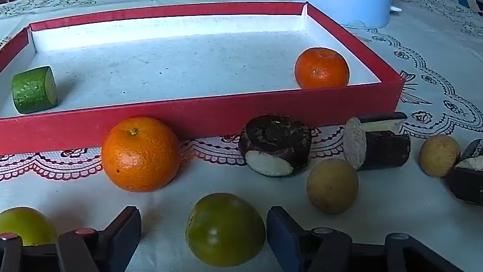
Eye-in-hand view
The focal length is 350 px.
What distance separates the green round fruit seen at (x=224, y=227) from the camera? Depth: 0.14 m.
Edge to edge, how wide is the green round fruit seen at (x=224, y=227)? Somewhere near 0.03 m.
